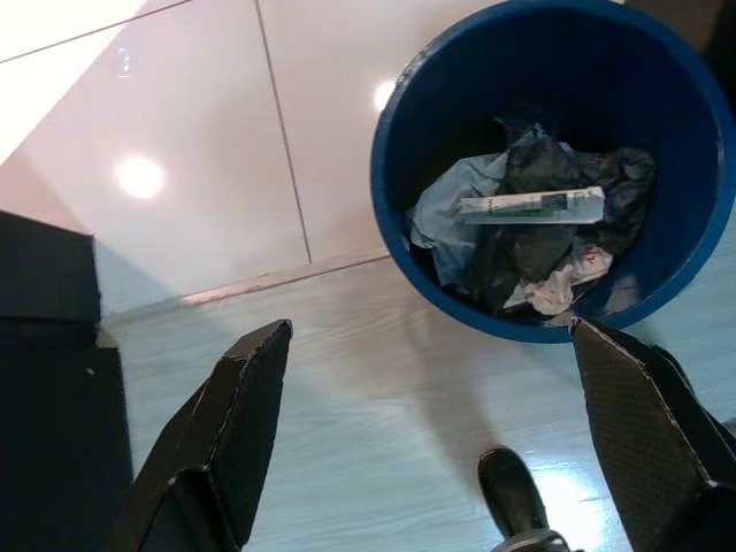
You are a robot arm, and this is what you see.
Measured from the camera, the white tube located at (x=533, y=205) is 45.3 centimeters away.
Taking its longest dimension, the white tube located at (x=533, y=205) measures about 13.9 centimeters.
